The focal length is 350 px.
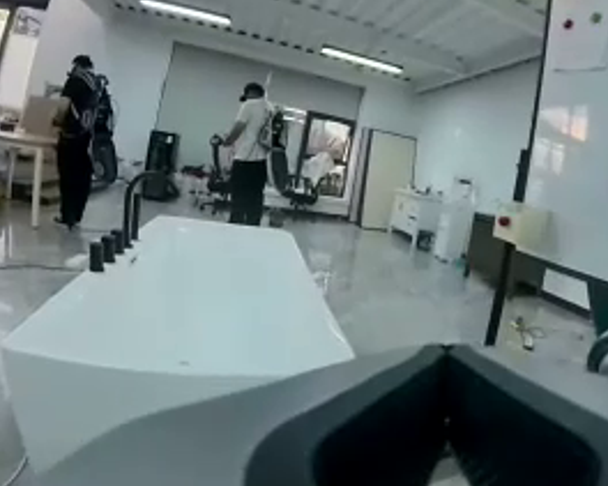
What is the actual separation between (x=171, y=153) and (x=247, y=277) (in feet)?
14.938

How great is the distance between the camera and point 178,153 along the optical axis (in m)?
5.226

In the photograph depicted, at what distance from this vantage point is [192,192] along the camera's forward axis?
5.416m

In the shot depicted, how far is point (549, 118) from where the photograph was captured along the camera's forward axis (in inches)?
28.02

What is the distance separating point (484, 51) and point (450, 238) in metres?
2.439

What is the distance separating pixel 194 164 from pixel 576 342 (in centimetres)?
515.1

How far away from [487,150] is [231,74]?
3701mm

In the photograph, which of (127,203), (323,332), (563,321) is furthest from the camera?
(563,321)

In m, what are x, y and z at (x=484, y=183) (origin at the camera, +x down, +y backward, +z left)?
(-0.691, -3.702, -2.105)

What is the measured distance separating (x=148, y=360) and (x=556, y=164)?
3.355ft

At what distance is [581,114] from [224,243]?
1501 mm

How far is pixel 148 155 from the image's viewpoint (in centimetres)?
522.2

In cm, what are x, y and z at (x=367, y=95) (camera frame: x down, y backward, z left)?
(-196.5, -438.5, -75.2)

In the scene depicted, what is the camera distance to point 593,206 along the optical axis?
1.928 feet

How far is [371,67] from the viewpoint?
14.077 ft

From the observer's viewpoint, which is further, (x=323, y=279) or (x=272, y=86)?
(x=272, y=86)

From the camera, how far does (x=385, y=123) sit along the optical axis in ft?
14.756

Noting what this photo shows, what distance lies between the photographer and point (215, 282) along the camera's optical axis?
121.0 centimetres

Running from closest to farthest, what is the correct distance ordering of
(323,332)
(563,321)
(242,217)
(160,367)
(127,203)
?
(160,367) < (323,332) < (127,203) < (563,321) < (242,217)

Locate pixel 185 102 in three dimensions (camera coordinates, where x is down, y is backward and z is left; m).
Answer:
(-1.915, -4.996, 1.783)

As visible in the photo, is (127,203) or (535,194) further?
(127,203)

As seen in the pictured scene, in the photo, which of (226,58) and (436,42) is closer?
(436,42)

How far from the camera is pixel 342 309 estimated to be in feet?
8.113
